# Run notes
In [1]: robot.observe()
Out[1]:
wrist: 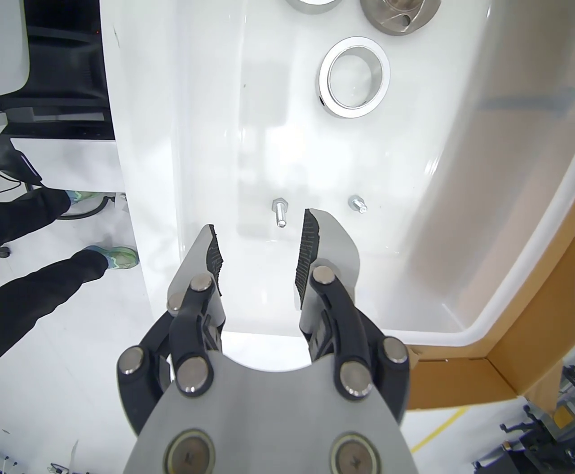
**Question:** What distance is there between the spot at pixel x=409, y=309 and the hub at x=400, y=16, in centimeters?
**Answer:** They're about 21 cm apart.

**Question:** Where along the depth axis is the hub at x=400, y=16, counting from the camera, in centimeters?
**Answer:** Estimated at 12 cm.

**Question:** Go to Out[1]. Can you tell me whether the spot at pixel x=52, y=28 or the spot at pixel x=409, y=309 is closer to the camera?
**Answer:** The spot at pixel x=409, y=309 is the nearer one.

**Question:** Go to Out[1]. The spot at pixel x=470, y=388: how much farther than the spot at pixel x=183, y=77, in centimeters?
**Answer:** That's about 10 cm.

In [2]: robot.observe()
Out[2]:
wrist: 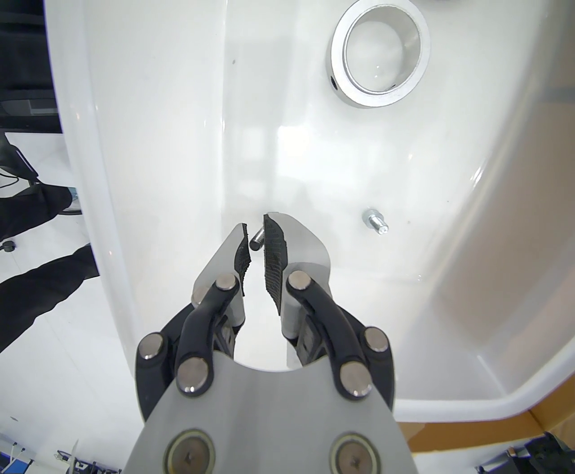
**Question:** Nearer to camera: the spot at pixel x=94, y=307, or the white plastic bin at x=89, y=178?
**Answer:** Going with the white plastic bin at x=89, y=178.

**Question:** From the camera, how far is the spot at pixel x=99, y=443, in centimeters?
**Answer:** 212 cm, roughly.

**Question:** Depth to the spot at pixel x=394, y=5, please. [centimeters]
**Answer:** Roughly 9 cm.

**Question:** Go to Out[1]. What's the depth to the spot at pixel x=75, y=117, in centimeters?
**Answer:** About 51 cm.

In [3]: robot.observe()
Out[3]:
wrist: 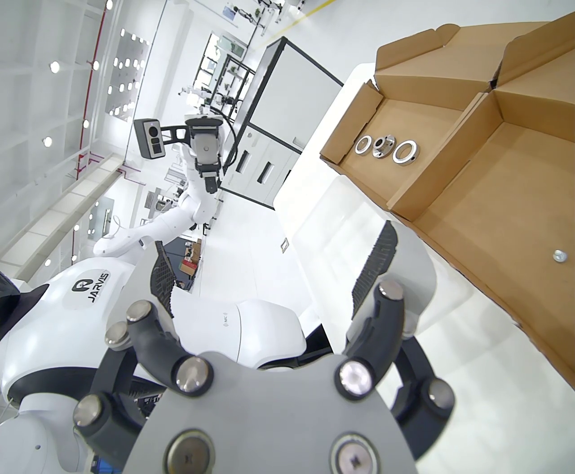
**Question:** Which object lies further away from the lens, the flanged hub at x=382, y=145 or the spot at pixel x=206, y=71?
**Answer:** The spot at pixel x=206, y=71 lies farther out.

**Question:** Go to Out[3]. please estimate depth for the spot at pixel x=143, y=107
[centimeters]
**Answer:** I'd estimate 540 cm.

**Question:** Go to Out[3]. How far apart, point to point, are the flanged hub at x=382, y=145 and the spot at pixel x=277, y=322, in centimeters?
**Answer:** About 51 cm.

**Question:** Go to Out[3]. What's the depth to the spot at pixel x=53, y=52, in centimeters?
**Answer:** Around 337 cm.

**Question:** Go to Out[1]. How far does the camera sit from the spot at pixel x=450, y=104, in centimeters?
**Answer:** 15 cm, roughly.

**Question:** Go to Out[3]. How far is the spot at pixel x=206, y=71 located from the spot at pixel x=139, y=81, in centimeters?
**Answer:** Just about 167 cm.

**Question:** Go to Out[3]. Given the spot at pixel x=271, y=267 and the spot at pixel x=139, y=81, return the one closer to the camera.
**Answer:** The spot at pixel x=271, y=267 is closest.

